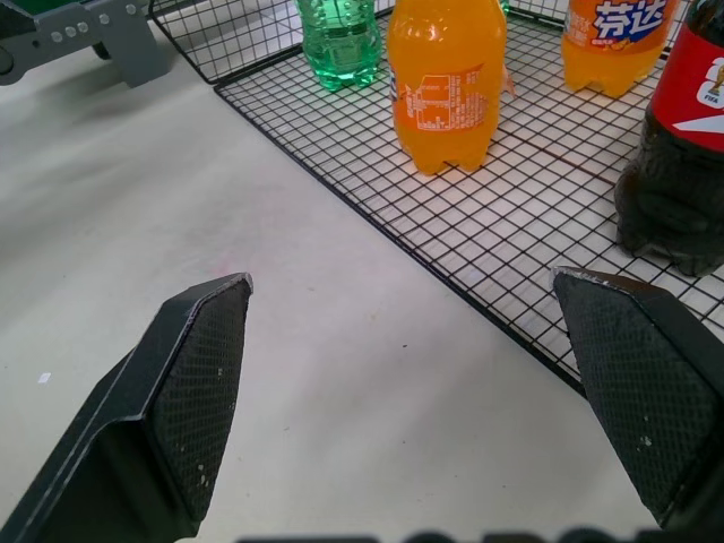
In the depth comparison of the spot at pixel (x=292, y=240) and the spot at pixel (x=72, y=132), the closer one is the spot at pixel (x=292, y=240).
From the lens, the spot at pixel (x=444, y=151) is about 25 centimeters away.
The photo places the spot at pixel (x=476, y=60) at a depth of 21 centimeters.
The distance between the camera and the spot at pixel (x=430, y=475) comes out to 16 centimeters.
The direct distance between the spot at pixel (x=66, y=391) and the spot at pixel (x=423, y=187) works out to 21 centimeters.
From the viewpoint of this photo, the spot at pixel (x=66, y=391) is 20 centimeters away.
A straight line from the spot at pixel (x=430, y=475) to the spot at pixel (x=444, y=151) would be 17 centimeters long.
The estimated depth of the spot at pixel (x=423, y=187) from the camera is 26 centimeters.
